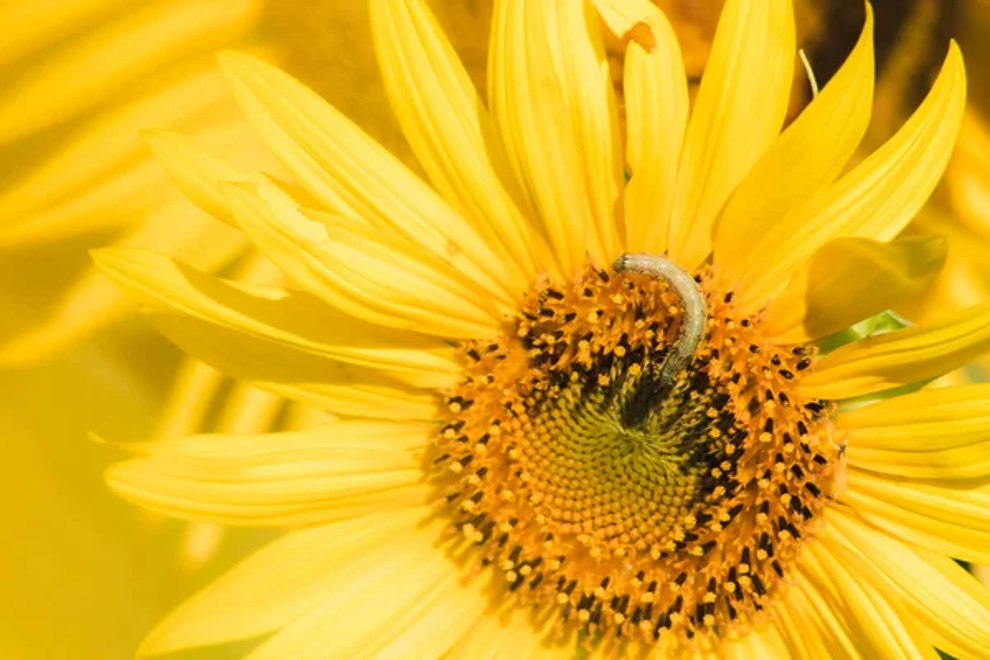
Sanity check: how long is the curved petal @ x=269, y=319 really?
A. 57 mm
B. 13 mm
C. 6 mm
D. 27 mm
Answer: A
To pick up the flower disc, how wide is it across?
A. 59 mm
B. 209 mm
C. 111 mm
Answer: A
The flower disc @ x=637, y=457 is how far from the curved petal @ x=269, y=319?
A. 34 mm
B. 112 mm
C. 61 mm
Answer: C
Camera distance of the curved petal @ x=269, y=319?
A. 37 mm
B. 132 mm
C. 249 mm
D. 70 mm
Answer: C
Distance of the flower disc from the lens?
A. 1002 mm
B. 507 mm
C. 257 mm
Answer: C
